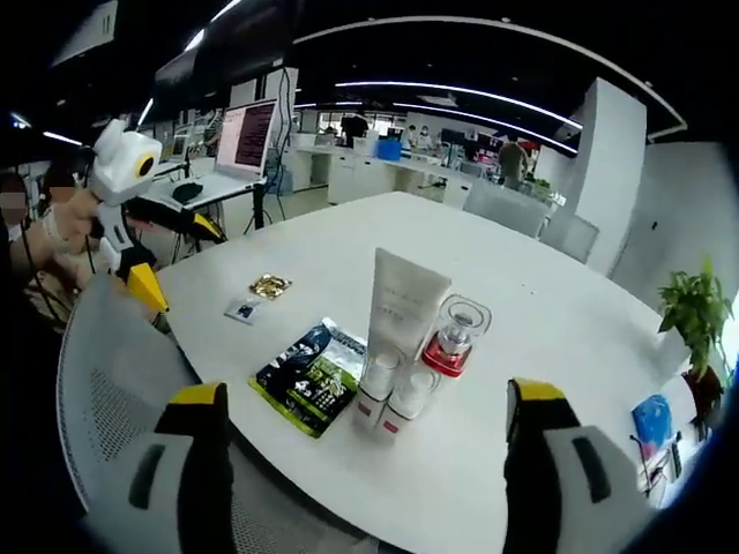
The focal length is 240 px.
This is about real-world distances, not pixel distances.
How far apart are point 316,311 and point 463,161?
3.912m

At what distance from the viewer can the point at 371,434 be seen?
22.2 cm

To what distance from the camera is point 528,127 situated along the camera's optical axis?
3589mm

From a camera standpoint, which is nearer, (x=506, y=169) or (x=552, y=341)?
(x=552, y=341)

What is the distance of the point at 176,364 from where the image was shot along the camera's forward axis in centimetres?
24.5

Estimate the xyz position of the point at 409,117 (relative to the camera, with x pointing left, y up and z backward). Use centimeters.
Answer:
(-98.4, 377.4, -478.8)

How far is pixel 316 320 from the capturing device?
37.0 centimetres

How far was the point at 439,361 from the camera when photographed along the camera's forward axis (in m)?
0.171

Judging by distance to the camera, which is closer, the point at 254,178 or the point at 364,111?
the point at 254,178

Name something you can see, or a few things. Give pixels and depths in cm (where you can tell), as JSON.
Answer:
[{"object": "green-and-black sachet", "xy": [310, 375], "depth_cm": 28.1}, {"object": "small dark packet", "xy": [243, 311], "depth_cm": 36.0}, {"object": "mesh chair", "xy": [116, 392]}, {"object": "white table", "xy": [543, 346], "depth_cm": 35.6}, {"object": "gold packet", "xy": [270, 284], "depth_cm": 43.1}, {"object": "tall white tube", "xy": [401, 302], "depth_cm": 18.1}]

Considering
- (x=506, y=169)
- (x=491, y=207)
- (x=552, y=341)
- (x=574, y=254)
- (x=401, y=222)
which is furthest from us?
(x=506, y=169)

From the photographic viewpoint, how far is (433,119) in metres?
4.592

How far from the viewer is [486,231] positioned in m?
0.872

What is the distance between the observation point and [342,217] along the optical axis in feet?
2.534

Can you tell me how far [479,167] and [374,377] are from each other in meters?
3.909

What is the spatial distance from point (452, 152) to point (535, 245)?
431.6 cm

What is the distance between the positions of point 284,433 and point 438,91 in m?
5.803

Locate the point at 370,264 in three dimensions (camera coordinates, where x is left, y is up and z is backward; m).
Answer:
(-0.006, 0.027, -0.532)
